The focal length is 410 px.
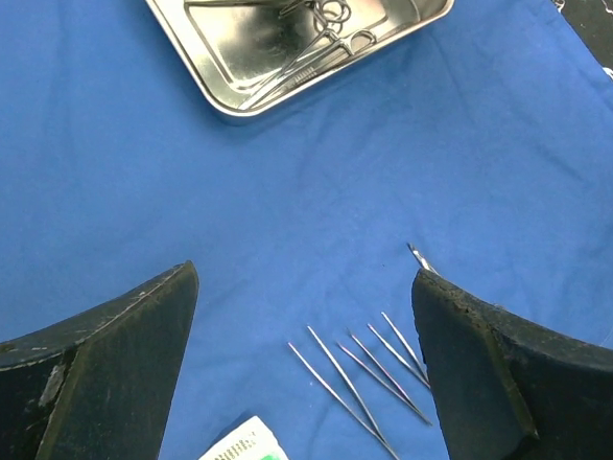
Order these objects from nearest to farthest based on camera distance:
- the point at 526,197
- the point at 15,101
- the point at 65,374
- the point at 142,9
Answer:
the point at 65,374 → the point at 15,101 → the point at 142,9 → the point at 526,197

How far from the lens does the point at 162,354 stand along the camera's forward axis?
116 millimetres

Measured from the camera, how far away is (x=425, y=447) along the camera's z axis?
344 millimetres

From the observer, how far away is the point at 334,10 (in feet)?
1.202

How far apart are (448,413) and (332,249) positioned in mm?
235

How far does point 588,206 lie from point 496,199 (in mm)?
106

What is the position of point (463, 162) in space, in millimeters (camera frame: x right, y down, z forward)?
(146, -63, 380)

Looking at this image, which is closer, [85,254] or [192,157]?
[85,254]

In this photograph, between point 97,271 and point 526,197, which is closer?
point 97,271

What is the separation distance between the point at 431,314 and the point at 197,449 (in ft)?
0.825

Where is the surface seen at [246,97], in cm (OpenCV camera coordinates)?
(-4.9, -11.0, 33.9)

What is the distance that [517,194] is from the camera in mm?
390

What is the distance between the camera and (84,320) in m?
0.092

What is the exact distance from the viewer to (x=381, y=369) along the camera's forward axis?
34.0 centimetres

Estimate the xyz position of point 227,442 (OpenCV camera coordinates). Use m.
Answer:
(-0.059, 0.157, 0.304)

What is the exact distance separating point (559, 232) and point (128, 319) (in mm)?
416

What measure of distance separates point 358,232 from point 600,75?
0.324 metres

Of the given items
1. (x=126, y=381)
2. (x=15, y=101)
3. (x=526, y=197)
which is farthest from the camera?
(x=526, y=197)

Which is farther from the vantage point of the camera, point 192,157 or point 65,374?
point 192,157

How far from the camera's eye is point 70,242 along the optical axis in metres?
0.296

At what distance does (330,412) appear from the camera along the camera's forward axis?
0.328m

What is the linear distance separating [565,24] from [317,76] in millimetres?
301

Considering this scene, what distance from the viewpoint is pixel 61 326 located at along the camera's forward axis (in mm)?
89
